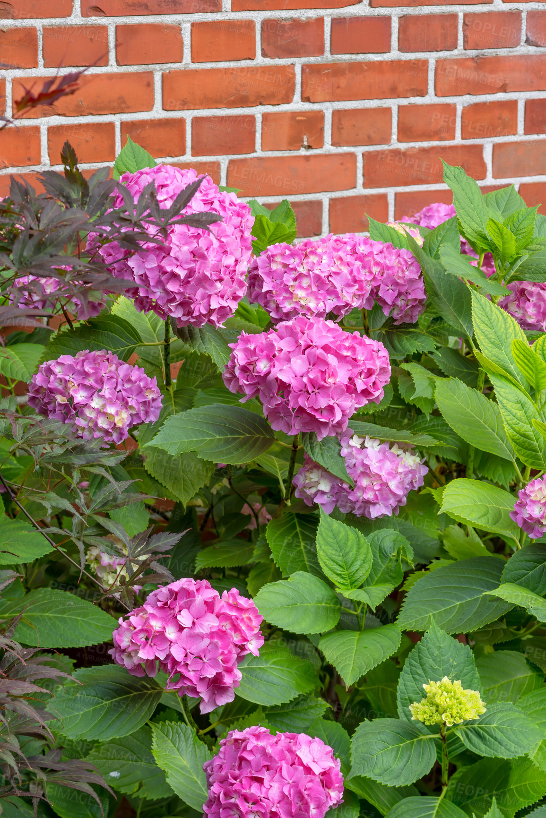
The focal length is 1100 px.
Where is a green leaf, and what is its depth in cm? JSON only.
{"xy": [215, 434], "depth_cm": 119.2}
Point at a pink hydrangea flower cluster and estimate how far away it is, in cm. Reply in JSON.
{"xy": [336, 279], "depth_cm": 125.9}
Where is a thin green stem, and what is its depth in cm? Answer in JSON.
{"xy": [167, 354], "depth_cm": 132.5}
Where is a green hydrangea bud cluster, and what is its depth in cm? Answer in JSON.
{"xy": [447, 703], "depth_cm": 100.6}
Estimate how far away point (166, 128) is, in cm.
175.5
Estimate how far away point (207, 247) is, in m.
1.174
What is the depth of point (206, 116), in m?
1.768
